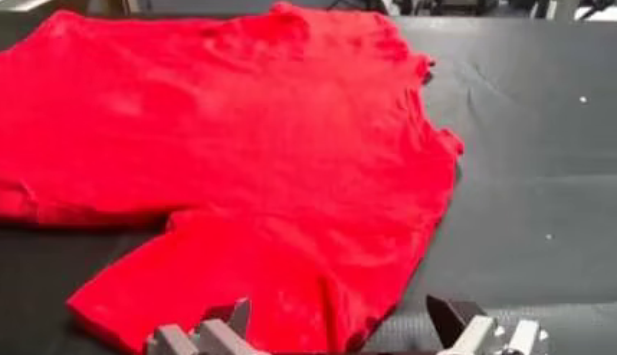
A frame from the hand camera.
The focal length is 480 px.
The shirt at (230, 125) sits 16 inches from the camera.
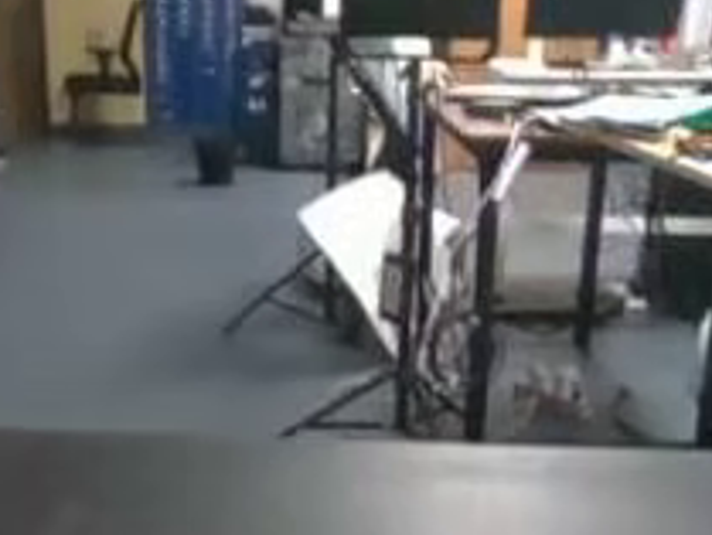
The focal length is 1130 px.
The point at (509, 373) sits 122 inches from the camera.
